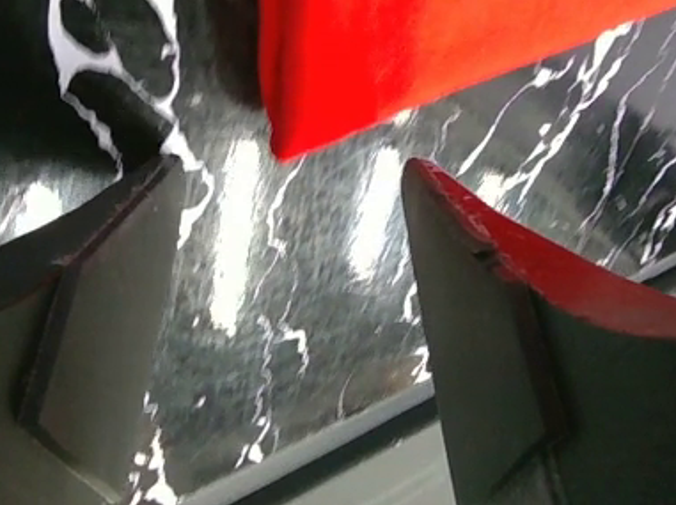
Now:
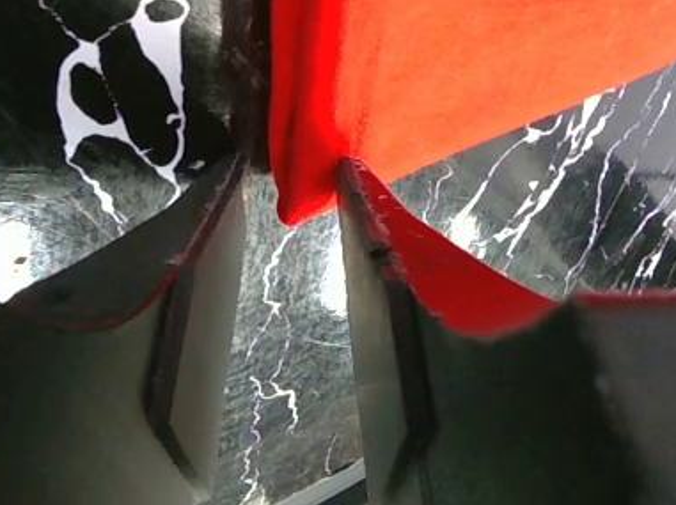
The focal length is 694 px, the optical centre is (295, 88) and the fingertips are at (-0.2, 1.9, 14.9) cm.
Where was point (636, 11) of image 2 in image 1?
out of view
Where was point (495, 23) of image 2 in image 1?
out of view
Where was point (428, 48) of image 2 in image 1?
out of view
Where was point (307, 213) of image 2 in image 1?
[302, 150]
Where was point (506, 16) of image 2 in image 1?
out of view
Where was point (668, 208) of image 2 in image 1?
out of view
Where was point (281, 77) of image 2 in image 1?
[268, 8]
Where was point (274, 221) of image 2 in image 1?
[272, 160]
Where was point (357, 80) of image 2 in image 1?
[346, 13]
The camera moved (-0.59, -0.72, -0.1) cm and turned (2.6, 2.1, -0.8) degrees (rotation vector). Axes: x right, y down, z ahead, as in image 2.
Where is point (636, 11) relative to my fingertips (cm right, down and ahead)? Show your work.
Match in image 1: out of view, so can't triangulate
Depth by eye ≈ 18.4 cm
Right of the camera = (x - centre x) · depth / focal length = (636 - 295) · 18.4 / 694 = 9.0 cm
Down from the camera = (y - centre y) · depth / focal length = (11 - 88) · 18.4 / 694 = -2.0 cm
Offset = (right, down, depth) - fingertips = (9.0, -2.0, 18.4) - (-0.2, 1.9, 14.9) = (9.2, -3.9, 3.5) cm
Between the fingers? no
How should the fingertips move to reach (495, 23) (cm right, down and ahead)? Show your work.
Match in image 1: out of view, so can't triangulate
Depth by eye ≈ 15.6 cm
Right of the camera = (x - centre x) · depth / focal length = (495 - 295) · 15.6 / 694 = 4.5 cm
Down from the camera = (y - centre y) · depth / focal length = (23 - 88) · 15.6 / 694 = -1.5 cm
Offset = (right, down, depth) - fingertips = (4.5, -1.5, 15.6) - (-0.2, 1.9, 14.9) = (4.7, -3.4, 0.7) cm
Between the fingers? no
